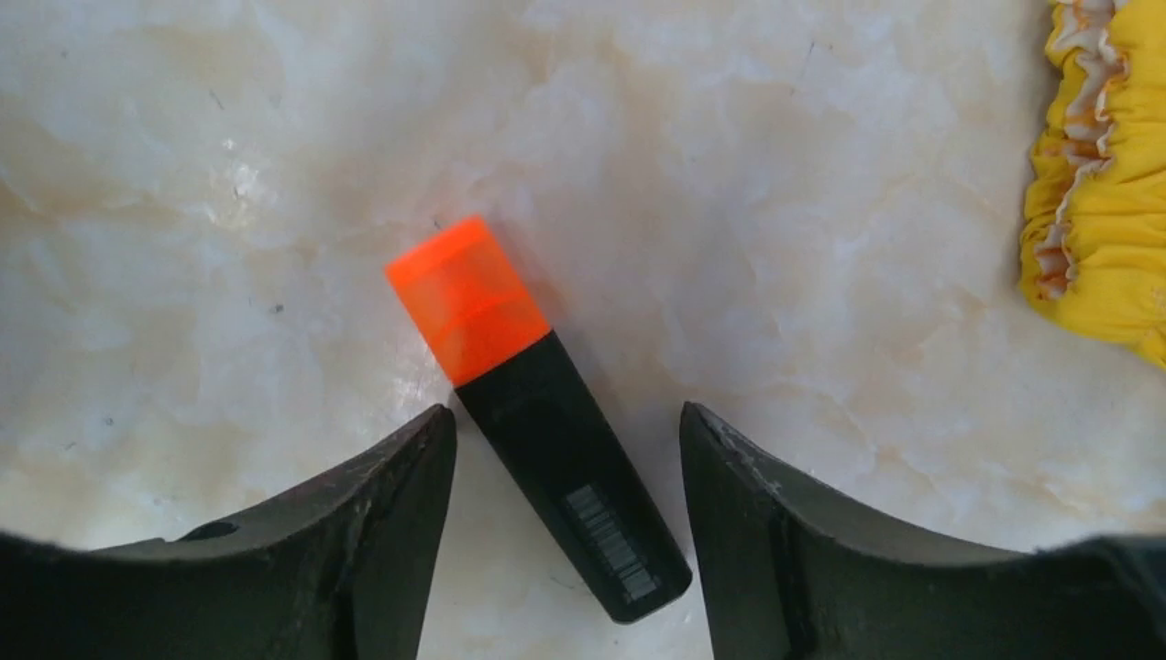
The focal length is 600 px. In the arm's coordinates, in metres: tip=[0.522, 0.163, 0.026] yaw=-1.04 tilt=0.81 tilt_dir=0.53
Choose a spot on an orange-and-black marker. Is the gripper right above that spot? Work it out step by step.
Orange-and-black marker: at (487, 333)
Where the gripper would land: (567, 415)
Gap right in the image: about -0.017 m
Gap up in the image: about 0.022 m
Image right, in the arm's axes = (cos(yaw), sin(yaw)) = (cos(-1.04), sin(-1.04)) = (0.506, -0.862)
Image up, in the arm's axes = (-sin(yaw), cos(yaw)) = (0.862, 0.506)
Move = gap right * image right + gap up * image up = -0.017 * (0.506, -0.862) + 0.022 * (0.862, 0.506) = (0.010, 0.026) m
Target = tip + move = (0.522, 0.163) + (0.010, 0.026) = (0.532, 0.189) m
Distance to move = sqrt(0.010^2 + 0.026^2) = 0.028 m
Lined up (within 0.02 m)? 0.028 >= 0.02, so no
